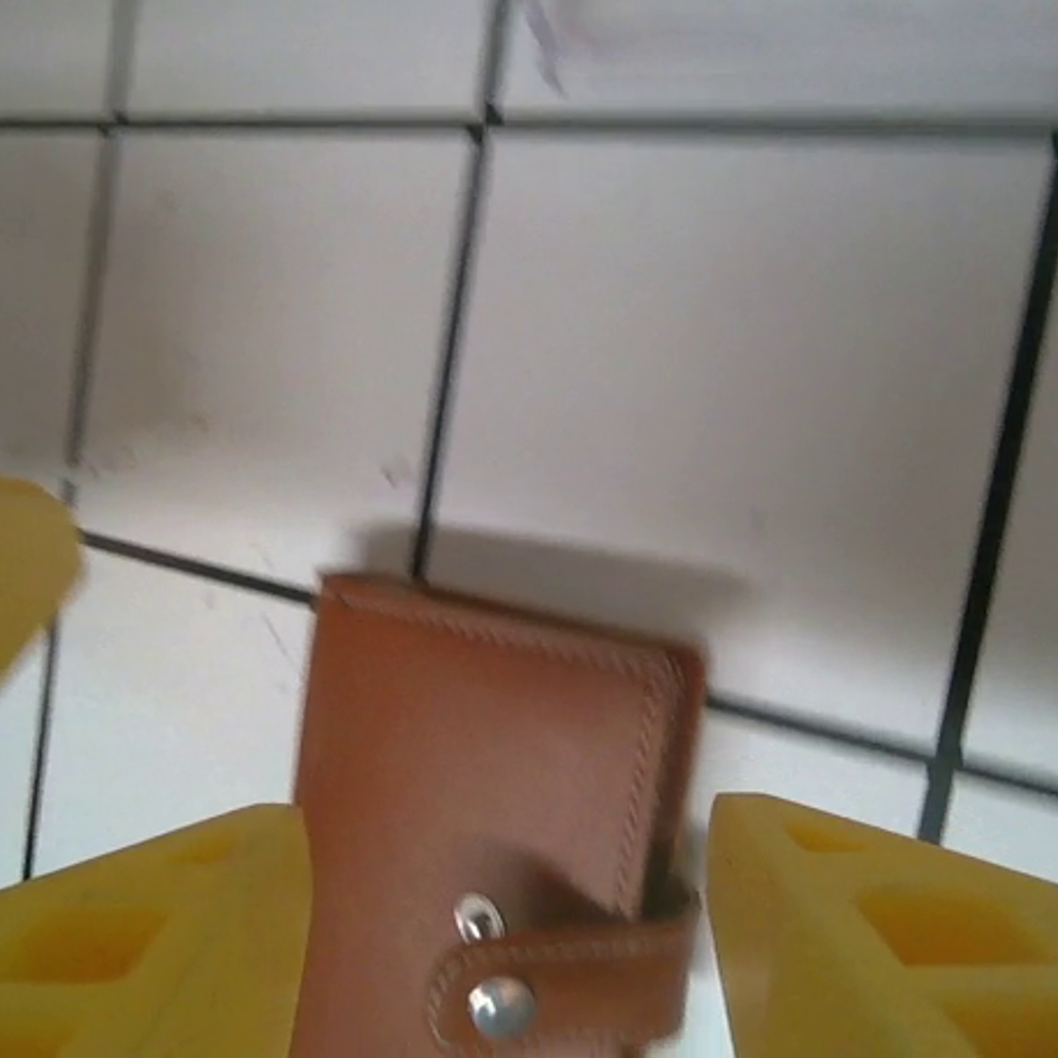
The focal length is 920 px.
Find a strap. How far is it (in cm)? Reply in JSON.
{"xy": [607, 982], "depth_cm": 14.7}
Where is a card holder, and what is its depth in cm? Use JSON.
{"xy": [494, 767], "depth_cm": 15.9}
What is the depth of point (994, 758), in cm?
14.3
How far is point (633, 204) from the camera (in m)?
0.17
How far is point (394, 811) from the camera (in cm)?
16.9
